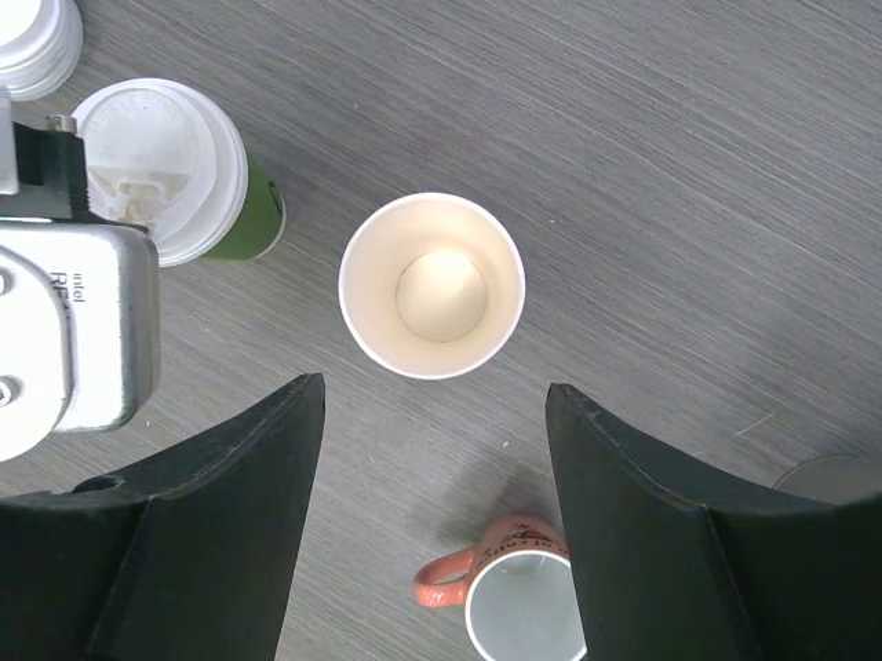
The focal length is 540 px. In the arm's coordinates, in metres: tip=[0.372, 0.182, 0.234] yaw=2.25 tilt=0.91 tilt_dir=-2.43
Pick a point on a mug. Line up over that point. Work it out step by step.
Mug: at (517, 606)
Going straight down, the gripper lands at: (446, 375)
Gap right in the image: about 0.041 m
Gap up in the image: about -0.144 m
Image right, in the arm's axes = (cos(yaw), sin(yaw)) = (cos(2.25), sin(2.25)) = (-0.628, 0.778)
Image up, in the arm's axes = (-sin(yaw), cos(yaw)) = (-0.778, -0.628)
Move = gap right * image right + gap up * image up = 0.041 * (-0.628, 0.778) + (-0.144) * (-0.778, -0.628) = (0.086, 0.122) m
New position = tip + move = (0.372, 0.182) + (0.086, 0.122) = (0.458, 0.304) m
Length of the move = sqrt(0.086^2 + 0.122^2) = 0.149 m
Lined up before the move (within 0.02 m)? 0.149 >= 0.02, so no
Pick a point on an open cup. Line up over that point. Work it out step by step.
Open cup: at (432, 285)
Going straight down, the gripper lands at: (446, 375)
Gap right in the image: about -0.014 m
Gap up in the image: about 0.055 m
Image right, in the arm's axes = (cos(yaw), sin(yaw)) = (cos(2.25), sin(2.25)) = (-0.628, 0.778)
Image up, in the arm's axes = (-sin(yaw), cos(yaw)) = (-0.778, -0.628)
Move = gap right * image right + gap up * image up = -0.014 * (-0.628, 0.778) + 0.055 * (-0.778, -0.628) = (-0.034, -0.045) m
New position = tip + move = (0.372, 0.182) + (-0.034, -0.045) = (0.338, 0.137) m
Length of the move = sqrt((-0.034)^2 + (-0.045)^2) = 0.056 m
Lined up before the move (within 0.02 m)? 0.056 >= 0.02, so no
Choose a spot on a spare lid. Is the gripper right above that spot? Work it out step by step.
Spare lid: at (35, 39)
Going straight down, the gripper lands at: (446, 375)
Gap right in the image: about -0.266 m
Gap up in the image: about 0.210 m
Image right, in the arm's axes = (cos(yaw), sin(yaw)) = (cos(2.25), sin(2.25)) = (-0.628, 0.778)
Image up, in the arm's axes = (-sin(yaw), cos(yaw)) = (-0.778, -0.628)
Move = gap right * image right + gap up * image up = -0.266 * (-0.628, 0.778) + 0.210 * (-0.778, -0.628) = (0.004, -0.339) m
New position = tip + move = (0.372, 0.182) + (0.004, -0.339) = (0.376, -0.157) m
Length of the move = sqrt(0.004^2 + (-0.339)^2) = 0.339 m
Lined up (within 0.02 m)? 0.339 >= 0.02, so no
